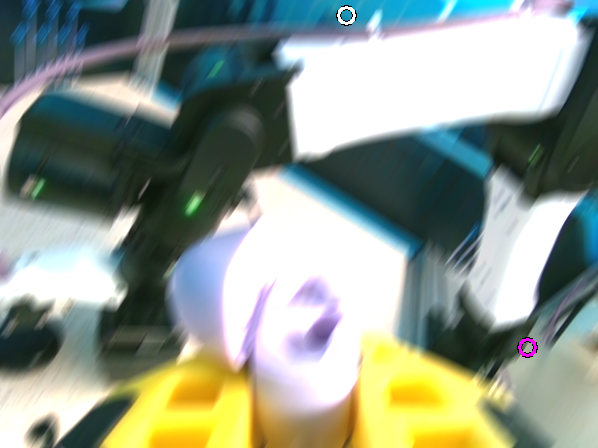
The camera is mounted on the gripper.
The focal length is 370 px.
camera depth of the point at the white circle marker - 0.659 m.
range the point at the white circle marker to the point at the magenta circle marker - 0.697 m.
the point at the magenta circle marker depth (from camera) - 0.666 m.
